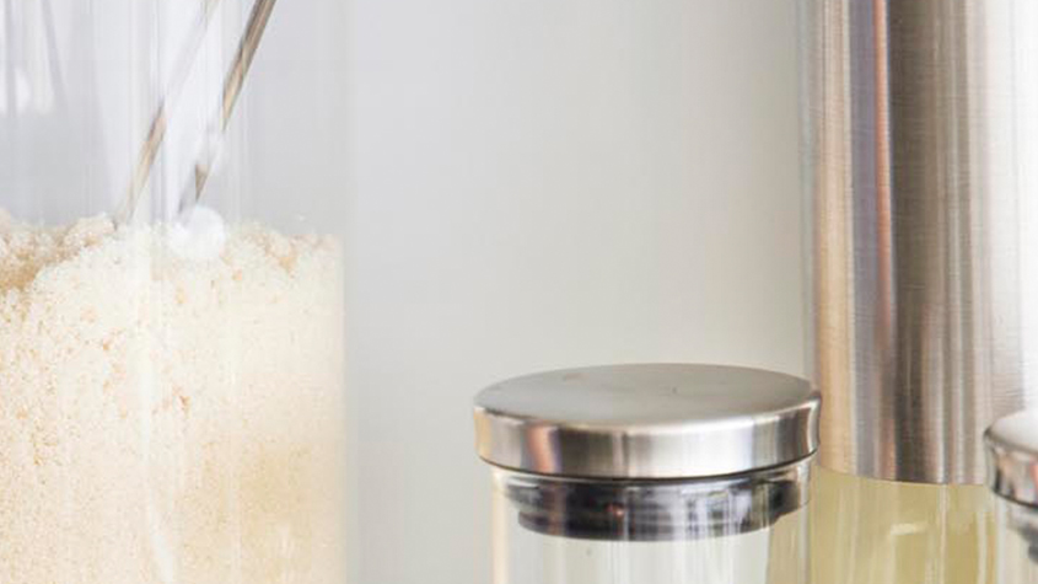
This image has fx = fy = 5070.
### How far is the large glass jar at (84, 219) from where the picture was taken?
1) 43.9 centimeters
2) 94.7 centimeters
2) 94.7 centimeters

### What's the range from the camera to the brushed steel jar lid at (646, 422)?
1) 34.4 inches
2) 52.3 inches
1) 34.4 inches

